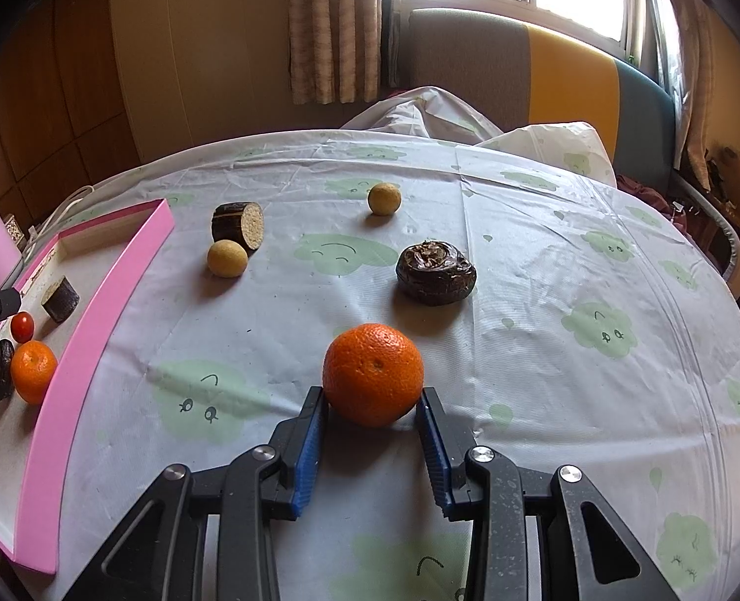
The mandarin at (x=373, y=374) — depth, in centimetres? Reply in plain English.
In this image, the depth of the mandarin at (x=373, y=374) is roughly 10.0 centimetres.
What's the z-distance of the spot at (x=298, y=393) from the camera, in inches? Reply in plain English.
The range from the camera to the spot at (x=298, y=393) is 5.0 inches.
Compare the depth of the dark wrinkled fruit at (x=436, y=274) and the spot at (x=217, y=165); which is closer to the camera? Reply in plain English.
Checking the dark wrinkled fruit at (x=436, y=274) against the spot at (x=217, y=165), the one with less depth is the dark wrinkled fruit at (x=436, y=274).
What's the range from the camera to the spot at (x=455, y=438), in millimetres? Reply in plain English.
From where the picture was taken, the spot at (x=455, y=438) is about 83 millimetres away.
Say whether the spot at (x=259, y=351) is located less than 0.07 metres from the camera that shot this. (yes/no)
no
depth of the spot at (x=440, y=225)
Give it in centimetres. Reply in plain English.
The spot at (x=440, y=225) is at a depth of 22.0 centimetres.
